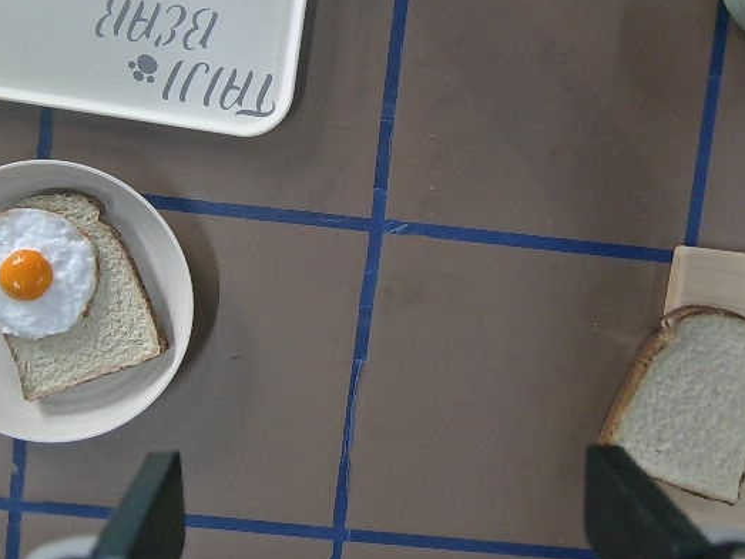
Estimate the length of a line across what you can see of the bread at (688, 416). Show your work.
Real size ≈ 13.2 cm
Edges: (663, 479), (730, 313)
Apparent size = √((730 − 663)² + (479 − 313)²) = 179 px
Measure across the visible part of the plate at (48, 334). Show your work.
Real size ≈ 20.1 cm
Edges: (48, 160), (48, 441)
Apparent size = 441 − 160 = 281 px
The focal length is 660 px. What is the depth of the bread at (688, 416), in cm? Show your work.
Distance = focal length × real size ÷ apparent size = 660 × 13.2 ÷ 179 = 48.7 cm
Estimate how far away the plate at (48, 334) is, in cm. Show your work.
Distance = focal length × real size ÷ apparent size = 660 × 20.1 ÷ 281 = 47.2 cm
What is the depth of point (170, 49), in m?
0.47
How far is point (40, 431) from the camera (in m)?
0.47
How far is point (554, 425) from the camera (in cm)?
50.5
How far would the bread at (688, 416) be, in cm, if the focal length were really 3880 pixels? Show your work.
Distance = focal length × real size ÷ apparent size = 3880 × 13.2 ÷ 179 = 286.1 cm
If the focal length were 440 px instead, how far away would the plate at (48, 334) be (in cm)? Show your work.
Distance = focal length × real size ÷ apparent size = 440 × 20.1 ÷ 281 = 31.5 cm
